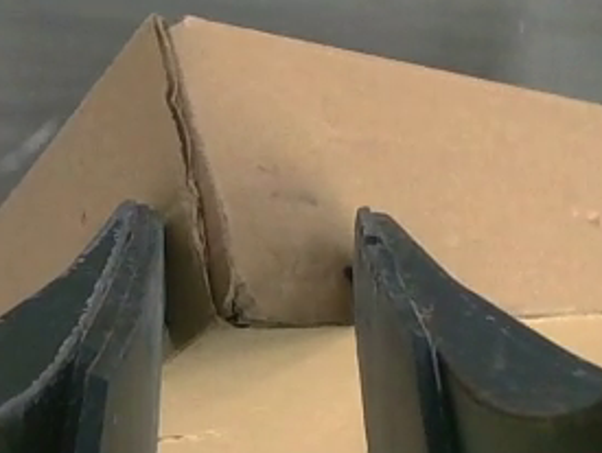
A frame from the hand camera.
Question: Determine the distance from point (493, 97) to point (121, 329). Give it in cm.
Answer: Approximately 13.0 centimetres.

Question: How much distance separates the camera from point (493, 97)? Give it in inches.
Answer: That's 7.9 inches.

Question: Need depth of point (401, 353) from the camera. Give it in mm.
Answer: I'd estimate 97 millimetres.

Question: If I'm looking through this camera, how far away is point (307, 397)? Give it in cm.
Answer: Its depth is about 17.4 centimetres.

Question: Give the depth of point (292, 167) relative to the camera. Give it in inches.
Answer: Somewhere near 5.9 inches.

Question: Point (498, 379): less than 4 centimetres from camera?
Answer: No.

